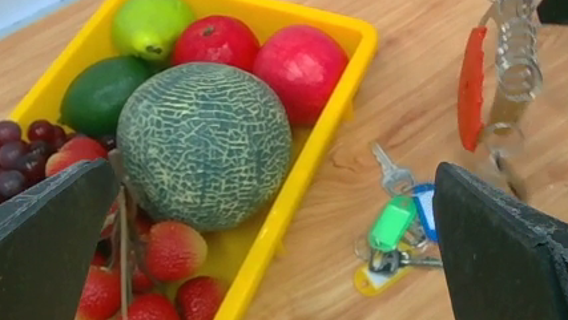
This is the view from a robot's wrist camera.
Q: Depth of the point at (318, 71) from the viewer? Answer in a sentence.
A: Judging by eye, the point at (318, 71) is 0.428 m from the camera.
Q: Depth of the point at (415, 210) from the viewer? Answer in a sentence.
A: Judging by eye, the point at (415, 210) is 0.428 m from the camera.
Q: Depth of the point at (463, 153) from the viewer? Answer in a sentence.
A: Judging by eye, the point at (463, 153) is 0.450 m from the camera.
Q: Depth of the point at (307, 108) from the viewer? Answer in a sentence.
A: Judging by eye, the point at (307, 108) is 0.434 m from the camera.
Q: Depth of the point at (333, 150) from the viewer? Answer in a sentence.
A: Judging by eye, the point at (333, 150) is 0.468 m from the camera.
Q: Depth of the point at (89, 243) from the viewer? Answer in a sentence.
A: Judging by eye, the point at (89, 243) is 0.140 m from the camera.
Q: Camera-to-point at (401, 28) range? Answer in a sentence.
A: The point at (401, 28) has a depth from the camera of 0.524 m.
